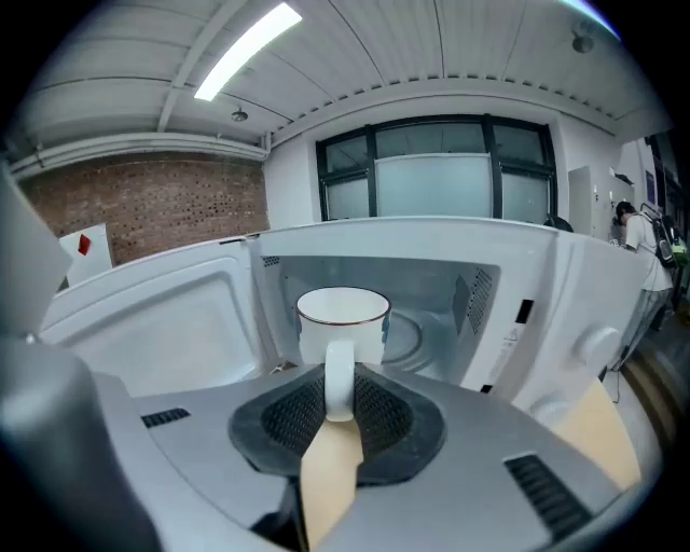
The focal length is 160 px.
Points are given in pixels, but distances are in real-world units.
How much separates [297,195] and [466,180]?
2656 mm

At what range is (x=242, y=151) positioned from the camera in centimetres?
204.0

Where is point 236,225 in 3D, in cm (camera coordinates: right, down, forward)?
(-185.6, -96.5, 249.8)

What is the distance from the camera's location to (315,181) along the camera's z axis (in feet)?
8.366

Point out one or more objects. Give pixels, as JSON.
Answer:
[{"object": "white microwave", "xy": [507, 291]}, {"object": "white cup", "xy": [342, 319]}]

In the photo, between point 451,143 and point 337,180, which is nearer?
point 451,143

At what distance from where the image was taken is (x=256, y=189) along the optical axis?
2685 millimetres

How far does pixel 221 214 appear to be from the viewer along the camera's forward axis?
2.228 meters

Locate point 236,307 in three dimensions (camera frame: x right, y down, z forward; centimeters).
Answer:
(-16.9, 4.3, 23.3)

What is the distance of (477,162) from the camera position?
1.581 meters

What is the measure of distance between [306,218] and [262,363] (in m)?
2.750

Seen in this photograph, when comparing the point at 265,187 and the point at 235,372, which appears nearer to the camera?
the point at 235,372

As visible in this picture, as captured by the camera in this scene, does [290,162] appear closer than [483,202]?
No

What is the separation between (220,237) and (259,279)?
284.8 centimetres

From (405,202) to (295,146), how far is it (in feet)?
6.896

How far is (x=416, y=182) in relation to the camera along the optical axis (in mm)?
2056

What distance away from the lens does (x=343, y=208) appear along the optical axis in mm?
2686

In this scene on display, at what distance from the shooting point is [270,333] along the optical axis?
0.289m
